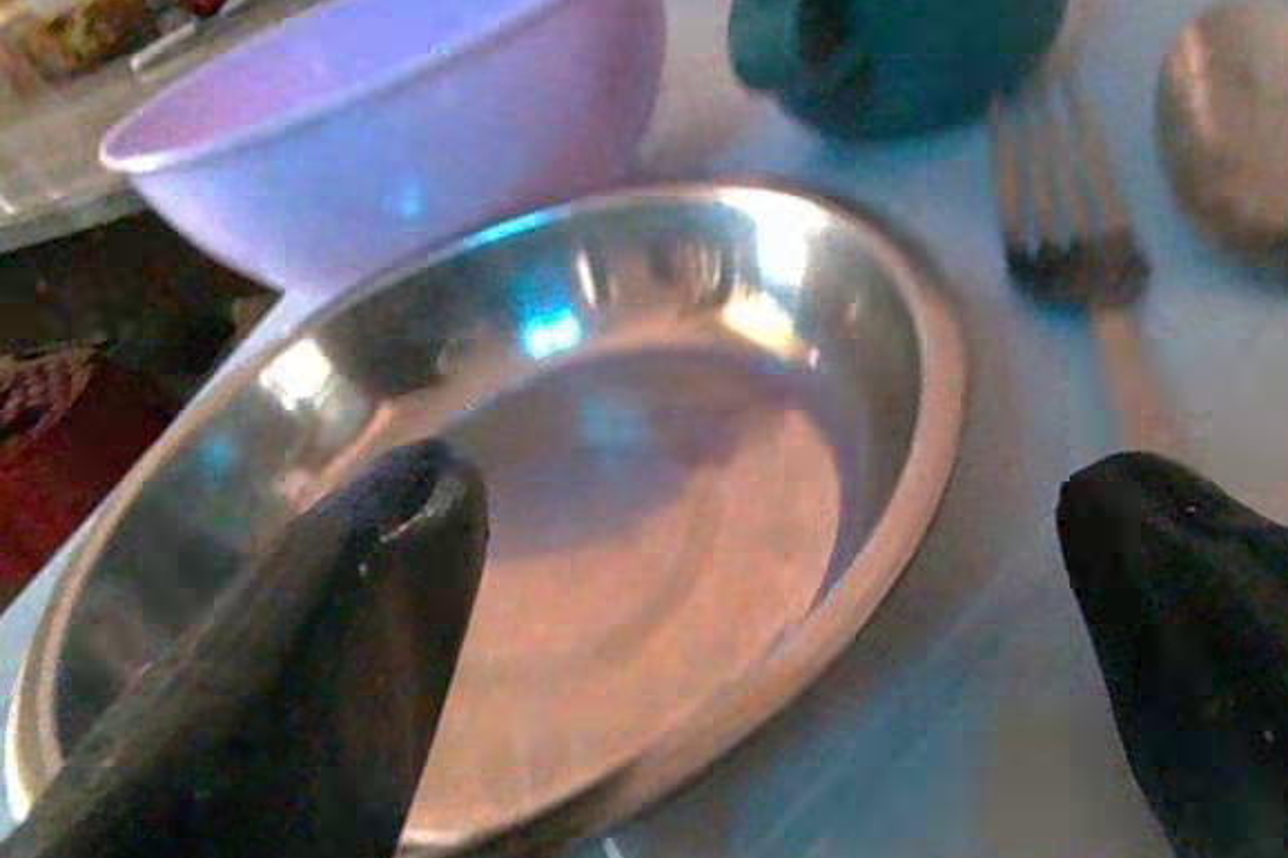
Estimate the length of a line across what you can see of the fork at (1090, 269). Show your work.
True span: about 1.9 cm
Edge pixels: (1027, 292), (1140, 252)
Span in pixels = sqrt((1140 - 1027)^2 + (292 - 252)^2) = 120 px
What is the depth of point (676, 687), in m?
0.128
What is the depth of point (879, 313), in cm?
14.0
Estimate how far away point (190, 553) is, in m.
0.168
